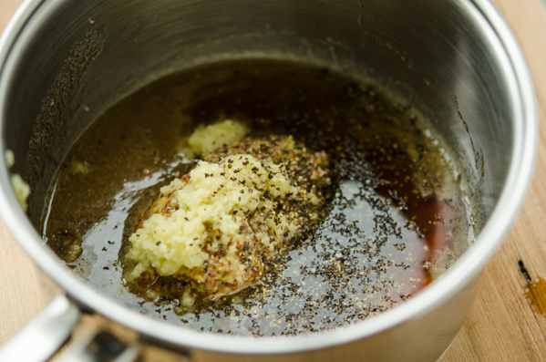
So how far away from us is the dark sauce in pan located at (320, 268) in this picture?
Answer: The estimated depth of the dark sauce in pan located at (320, 268) from the camera is 9.5 inches.
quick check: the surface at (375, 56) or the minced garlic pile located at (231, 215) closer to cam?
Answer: The surface at (375, 56) and the minced garlic pile located at (231, 215) differ in depth, and the closer of them is the minced garlic pile located at (231, 215).
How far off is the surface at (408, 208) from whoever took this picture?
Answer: The distance from the camera to the surface at (408, 208) is 10.1 inches.
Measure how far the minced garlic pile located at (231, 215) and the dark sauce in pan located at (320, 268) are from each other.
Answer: In the real scene, the minced garlic pile located at (231, 215) and the dark sauce in pan located at (320, 268) are separated by 1.3 inches, point to point.
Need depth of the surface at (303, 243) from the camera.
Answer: The surface at (303, 243) sits 9.7 inches from the camera.
